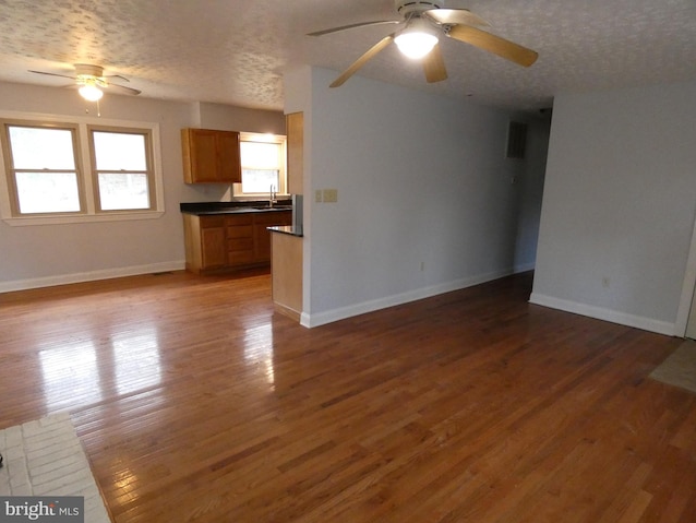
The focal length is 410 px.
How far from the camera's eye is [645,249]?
13.1ft

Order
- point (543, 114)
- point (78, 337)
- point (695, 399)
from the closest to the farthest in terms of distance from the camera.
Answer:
point (695, 399), point (78, 337), point (543, 114)

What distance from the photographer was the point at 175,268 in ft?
20.1

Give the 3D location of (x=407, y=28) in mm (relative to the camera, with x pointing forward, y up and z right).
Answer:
(1957, 1098, 281)

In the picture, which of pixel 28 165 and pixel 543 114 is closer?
pixel 28 165

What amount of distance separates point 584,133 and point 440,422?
3437 mm

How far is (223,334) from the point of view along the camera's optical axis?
3722 mm

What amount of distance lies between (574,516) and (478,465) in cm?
45

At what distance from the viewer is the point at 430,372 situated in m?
3.07

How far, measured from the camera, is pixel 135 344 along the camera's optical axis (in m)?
3.47

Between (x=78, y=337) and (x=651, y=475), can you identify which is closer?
(x=651, y=475)

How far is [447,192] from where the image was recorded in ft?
16.3

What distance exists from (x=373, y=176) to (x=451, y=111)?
1.41 metres

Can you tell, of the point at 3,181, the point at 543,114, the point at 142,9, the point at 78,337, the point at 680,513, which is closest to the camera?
the point at 680,513

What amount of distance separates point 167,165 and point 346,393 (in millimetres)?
4506

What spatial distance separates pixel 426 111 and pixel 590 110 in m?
1.64

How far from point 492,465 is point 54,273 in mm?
5442

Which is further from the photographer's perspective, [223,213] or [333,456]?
[223,213]

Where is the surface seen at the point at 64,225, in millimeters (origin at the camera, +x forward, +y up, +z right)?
(5157, 448, -3527)

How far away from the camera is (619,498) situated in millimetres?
1899

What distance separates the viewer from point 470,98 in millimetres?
4760

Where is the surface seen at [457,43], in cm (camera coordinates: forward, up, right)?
(276, 146, 73)

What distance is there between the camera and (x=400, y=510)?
5.92 feet
